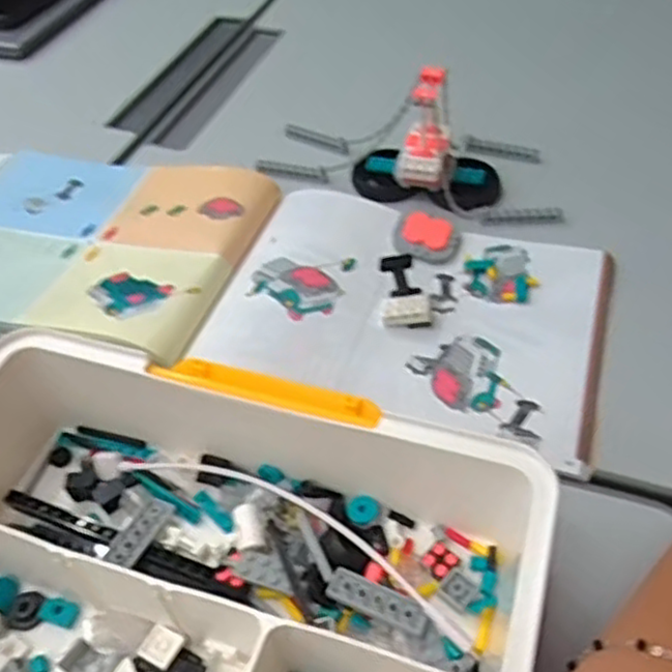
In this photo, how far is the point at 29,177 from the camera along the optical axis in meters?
0.64

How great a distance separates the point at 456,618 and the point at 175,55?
69.8 cm

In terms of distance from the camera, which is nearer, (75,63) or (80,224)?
(80,224)

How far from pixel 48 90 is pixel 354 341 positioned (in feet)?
1.67

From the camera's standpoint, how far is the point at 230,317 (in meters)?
0.49

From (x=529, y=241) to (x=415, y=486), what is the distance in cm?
24.8

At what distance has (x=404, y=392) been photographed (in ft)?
1.51

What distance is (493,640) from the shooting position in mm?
344

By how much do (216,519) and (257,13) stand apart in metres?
0.65

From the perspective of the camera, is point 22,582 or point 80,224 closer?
point 22,582

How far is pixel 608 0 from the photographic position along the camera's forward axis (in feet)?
2.58

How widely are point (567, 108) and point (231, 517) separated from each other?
831 millimetres

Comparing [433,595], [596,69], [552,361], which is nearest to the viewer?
[433,595]

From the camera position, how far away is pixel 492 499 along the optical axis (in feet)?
1.19

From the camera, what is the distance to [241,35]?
845 millimetres

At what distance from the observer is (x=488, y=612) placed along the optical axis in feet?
1.15

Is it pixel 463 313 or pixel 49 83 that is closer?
pixel 463 313

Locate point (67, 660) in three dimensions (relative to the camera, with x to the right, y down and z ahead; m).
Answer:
(-0.127, 0.154, 0.348)

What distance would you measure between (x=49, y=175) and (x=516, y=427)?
1.490 feet

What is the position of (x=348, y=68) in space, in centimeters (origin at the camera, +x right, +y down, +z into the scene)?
(1.7, -36.1, 98.1)

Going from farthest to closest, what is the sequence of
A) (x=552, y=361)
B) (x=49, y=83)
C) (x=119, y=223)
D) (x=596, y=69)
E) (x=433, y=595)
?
1. (x=596, y=69)
2. (x=49, y=83)
3. (x=119, y=223)
4. (x=552, y=361)
5. (x=433, y=595)

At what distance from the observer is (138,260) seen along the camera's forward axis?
530 mm

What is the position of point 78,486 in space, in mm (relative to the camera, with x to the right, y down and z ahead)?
(-141, 82, 402)
